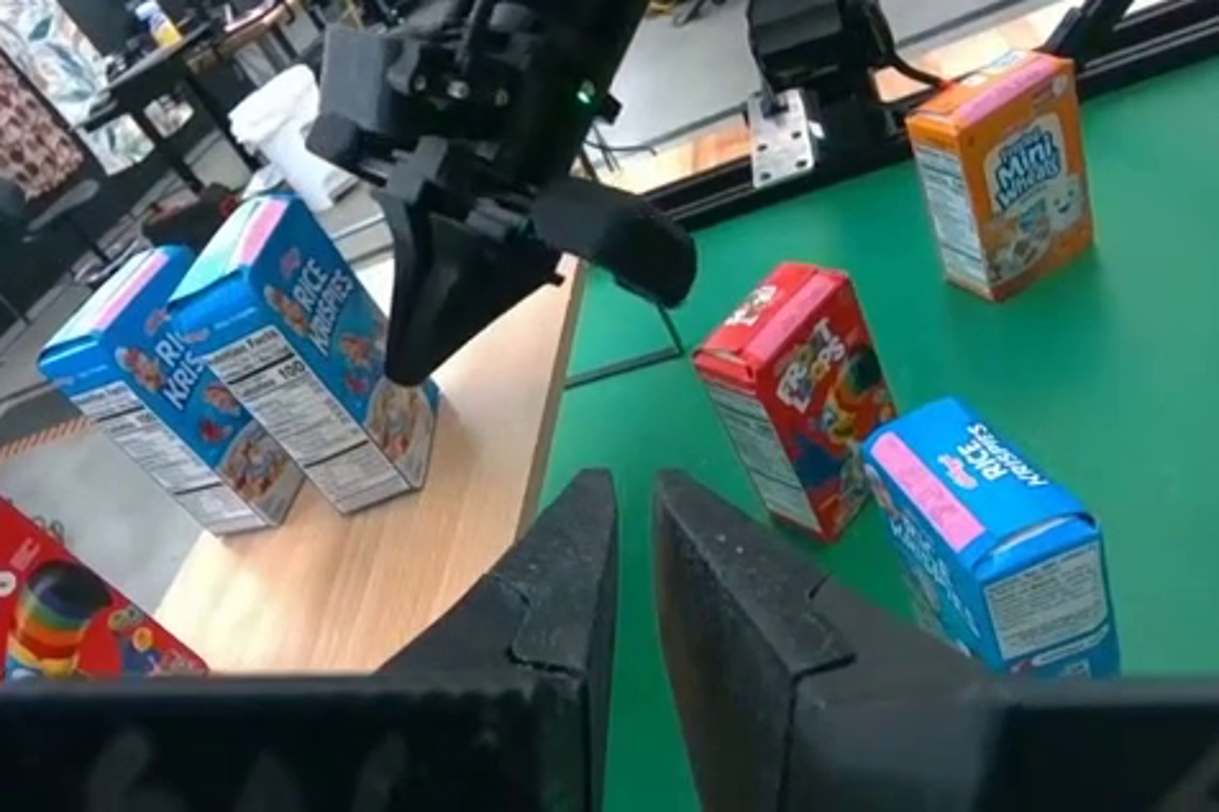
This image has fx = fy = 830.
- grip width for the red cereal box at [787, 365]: 80 mm
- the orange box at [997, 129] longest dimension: 127 mm
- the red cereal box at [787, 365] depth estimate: 371 mm
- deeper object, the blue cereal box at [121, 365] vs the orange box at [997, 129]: the orange box
